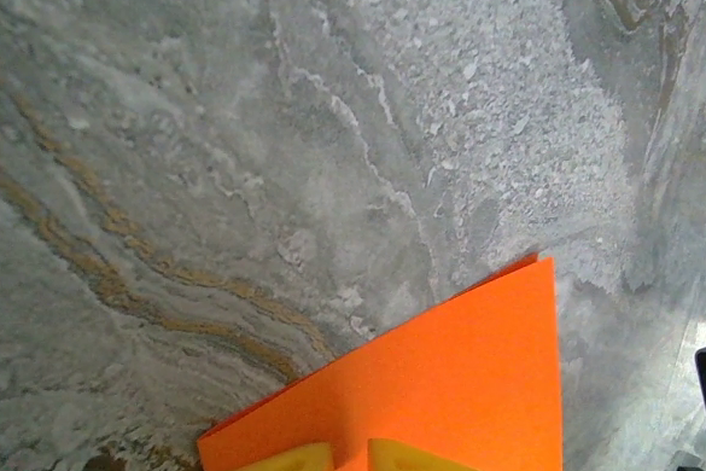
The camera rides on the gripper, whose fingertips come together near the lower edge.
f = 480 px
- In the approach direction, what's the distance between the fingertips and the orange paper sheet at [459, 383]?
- 1.0 in
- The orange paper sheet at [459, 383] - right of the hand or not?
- Yes
